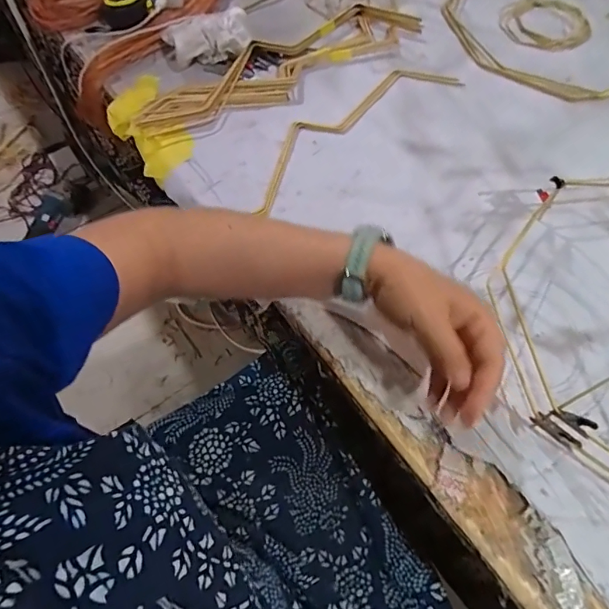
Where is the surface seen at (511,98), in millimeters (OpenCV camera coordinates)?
(273, -275, 589)

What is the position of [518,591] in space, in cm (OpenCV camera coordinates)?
(16.1, 21.5, 36.1)

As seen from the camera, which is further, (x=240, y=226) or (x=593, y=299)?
(x=593, y=299)

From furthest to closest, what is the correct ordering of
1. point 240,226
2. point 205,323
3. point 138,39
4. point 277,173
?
point 205,323 > point 138,39 > point 277,173 > point 240,226

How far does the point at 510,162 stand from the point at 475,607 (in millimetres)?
487

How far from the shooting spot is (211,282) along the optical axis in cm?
40.5

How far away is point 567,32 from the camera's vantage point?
65.6 centimetres

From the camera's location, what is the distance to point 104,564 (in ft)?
0.78

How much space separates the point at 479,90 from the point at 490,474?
481 mm

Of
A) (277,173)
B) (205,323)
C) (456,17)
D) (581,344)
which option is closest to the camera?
(581,344)

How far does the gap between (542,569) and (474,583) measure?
14.1cm

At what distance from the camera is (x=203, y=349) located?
1.20 metres

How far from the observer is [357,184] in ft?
1.67

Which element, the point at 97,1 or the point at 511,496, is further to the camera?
the point at 97,1

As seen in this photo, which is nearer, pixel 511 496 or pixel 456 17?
pixel 511 496

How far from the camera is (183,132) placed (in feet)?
1.75

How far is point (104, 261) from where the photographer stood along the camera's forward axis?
32.5cm

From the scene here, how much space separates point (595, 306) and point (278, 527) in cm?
39.6

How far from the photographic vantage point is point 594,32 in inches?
26.10

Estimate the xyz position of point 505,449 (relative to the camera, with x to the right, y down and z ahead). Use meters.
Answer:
(0.169, 0.121, 0.396)

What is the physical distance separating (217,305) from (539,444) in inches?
36.32

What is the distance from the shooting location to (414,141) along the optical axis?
0.55 meters

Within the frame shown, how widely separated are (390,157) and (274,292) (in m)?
0.24
